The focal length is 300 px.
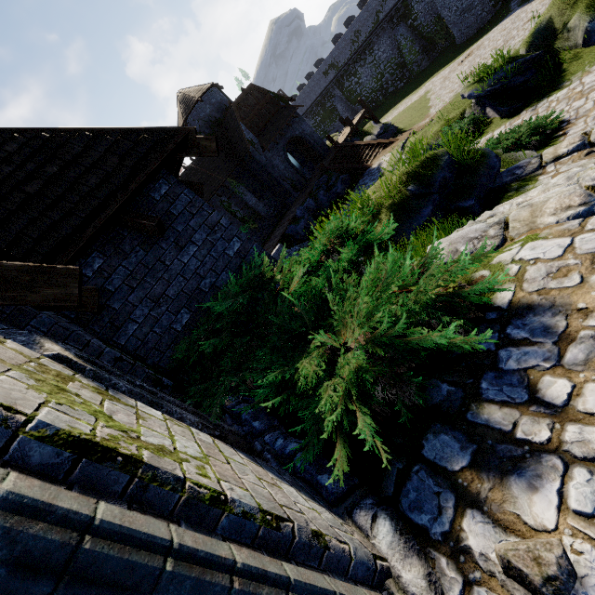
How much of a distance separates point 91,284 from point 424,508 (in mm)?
4809

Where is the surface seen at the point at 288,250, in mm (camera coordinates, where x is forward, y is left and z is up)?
(19531, 580, 3082)

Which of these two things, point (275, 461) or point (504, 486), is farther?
point (275, 461)

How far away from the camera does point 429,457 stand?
1.89 m

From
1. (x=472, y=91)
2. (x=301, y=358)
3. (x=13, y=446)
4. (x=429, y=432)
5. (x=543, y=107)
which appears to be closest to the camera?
(x=13, y=446)

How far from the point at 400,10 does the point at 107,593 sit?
5161cm

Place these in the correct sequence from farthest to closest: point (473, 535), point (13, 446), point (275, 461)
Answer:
point (275, 461), point (473, 535), point (13, 446)

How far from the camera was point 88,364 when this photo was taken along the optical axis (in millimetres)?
2473

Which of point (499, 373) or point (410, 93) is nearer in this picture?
point (499, 373)

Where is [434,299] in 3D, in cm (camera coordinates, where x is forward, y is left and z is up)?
(256, -118, -2)

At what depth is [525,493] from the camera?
57.4 inches

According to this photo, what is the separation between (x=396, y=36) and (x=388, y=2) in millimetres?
3550

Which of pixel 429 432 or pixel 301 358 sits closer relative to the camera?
pixel 429 432

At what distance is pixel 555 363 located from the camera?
72.0 inches

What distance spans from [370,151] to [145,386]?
2756 centimetres

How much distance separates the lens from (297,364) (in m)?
2.38

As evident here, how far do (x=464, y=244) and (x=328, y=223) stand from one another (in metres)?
1.86

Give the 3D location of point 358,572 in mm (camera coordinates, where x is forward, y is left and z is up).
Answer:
(1439, -295, -1329)

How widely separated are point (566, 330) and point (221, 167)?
29441 millimetres

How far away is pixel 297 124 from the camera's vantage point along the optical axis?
2802 cm

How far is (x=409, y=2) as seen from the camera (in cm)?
3484

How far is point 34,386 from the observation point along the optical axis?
1185 mm

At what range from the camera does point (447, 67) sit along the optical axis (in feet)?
100
